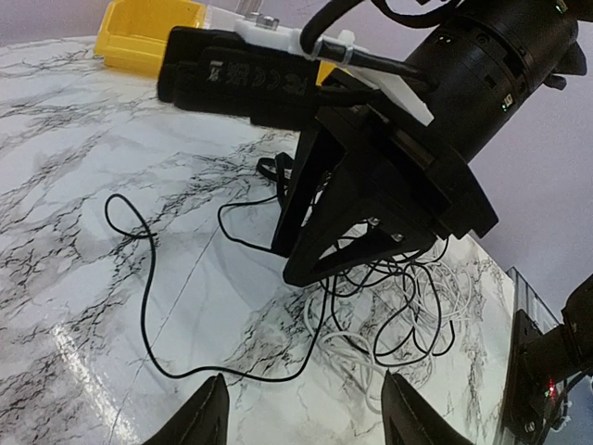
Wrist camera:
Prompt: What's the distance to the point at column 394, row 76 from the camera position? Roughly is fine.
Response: around 9 centimetres

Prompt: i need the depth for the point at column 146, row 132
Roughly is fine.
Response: around 26 centimetres

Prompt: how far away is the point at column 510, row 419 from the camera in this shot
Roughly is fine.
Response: around 21 centimetres

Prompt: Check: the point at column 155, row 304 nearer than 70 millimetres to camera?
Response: nope

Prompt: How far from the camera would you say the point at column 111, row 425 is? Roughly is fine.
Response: around 11 centimetres

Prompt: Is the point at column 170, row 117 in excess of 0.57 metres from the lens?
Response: nope

